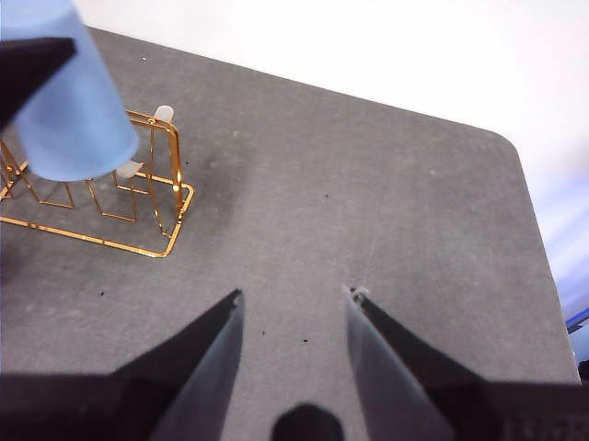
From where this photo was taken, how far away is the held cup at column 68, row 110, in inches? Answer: Depth: 9 in.
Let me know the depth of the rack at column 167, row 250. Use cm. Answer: Roughly 53 cm.
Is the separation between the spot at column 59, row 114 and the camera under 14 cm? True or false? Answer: False
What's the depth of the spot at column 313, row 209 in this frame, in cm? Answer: The depth is 63 cm.
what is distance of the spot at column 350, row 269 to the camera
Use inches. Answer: Depth: 23 in.
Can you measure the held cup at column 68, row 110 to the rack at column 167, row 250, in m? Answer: Roughly 0.34 m.
